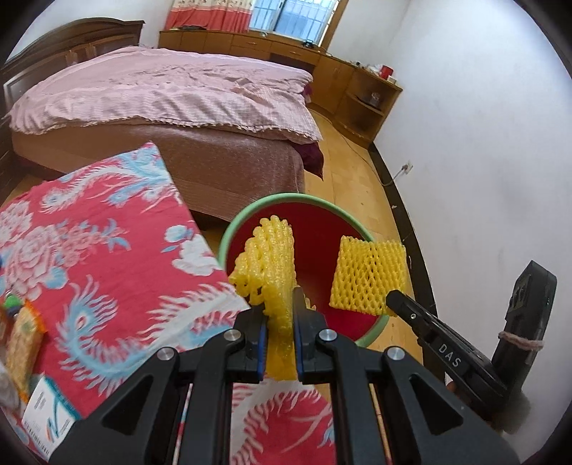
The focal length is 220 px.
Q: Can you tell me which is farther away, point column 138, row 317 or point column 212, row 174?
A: point column 212, row 174
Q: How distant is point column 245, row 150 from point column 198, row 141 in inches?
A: 5.8 inches
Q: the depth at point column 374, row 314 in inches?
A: 7.6 inches
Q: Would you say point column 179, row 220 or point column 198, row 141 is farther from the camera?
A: point column 198, row 141
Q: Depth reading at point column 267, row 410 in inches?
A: 5.4 inches
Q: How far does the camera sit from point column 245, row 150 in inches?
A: 23.7 inches
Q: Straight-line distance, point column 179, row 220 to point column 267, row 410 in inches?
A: 8.4 inches
